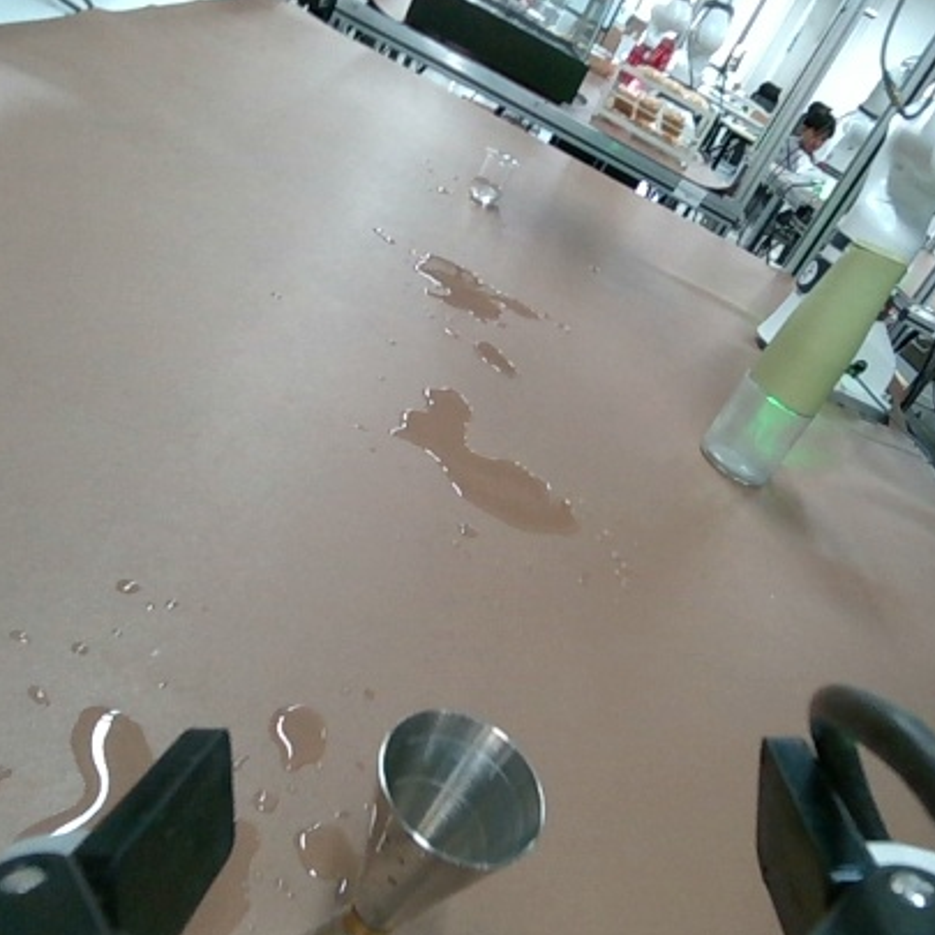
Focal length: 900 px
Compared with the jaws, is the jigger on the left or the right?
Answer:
left
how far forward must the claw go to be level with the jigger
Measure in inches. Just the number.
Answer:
3.0
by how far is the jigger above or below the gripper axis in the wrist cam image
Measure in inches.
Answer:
1.7 down
